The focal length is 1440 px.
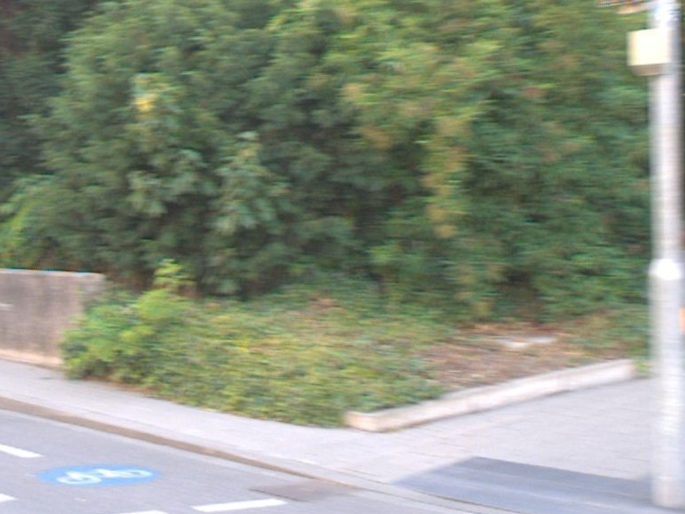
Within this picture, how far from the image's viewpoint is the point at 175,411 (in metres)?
11.0

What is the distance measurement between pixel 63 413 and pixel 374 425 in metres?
2.63

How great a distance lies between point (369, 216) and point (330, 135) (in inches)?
39.7

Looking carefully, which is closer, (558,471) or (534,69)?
(558,471)

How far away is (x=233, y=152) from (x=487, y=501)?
5049 millimetres

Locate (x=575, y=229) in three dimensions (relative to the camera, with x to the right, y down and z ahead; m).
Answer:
(2.14, -0.25, 13.44)

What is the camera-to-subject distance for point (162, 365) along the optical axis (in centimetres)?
1157

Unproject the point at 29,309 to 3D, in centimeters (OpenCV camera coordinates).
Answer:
(-295, 47, 1341)

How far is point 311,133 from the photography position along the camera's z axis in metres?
12.9

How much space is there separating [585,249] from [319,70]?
9.54 ft

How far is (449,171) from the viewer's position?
40.8ft

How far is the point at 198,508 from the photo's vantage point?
26.6ft

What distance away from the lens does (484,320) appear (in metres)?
13.2

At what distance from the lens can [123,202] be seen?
1335 cm

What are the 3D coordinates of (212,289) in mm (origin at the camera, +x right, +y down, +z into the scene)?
(-1213, 284, 13383)

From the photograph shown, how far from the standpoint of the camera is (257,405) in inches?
419

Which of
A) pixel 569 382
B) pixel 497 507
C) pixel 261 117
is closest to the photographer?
pixel 497 507

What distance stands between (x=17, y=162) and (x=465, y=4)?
6.50 metres

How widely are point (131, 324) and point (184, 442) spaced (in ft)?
7.66

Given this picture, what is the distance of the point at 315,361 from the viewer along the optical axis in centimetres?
1070

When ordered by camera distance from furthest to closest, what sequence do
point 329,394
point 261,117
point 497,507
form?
point 261,117, point 329,394, point 497,507

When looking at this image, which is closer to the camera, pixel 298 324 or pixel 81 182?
pixel 298 324
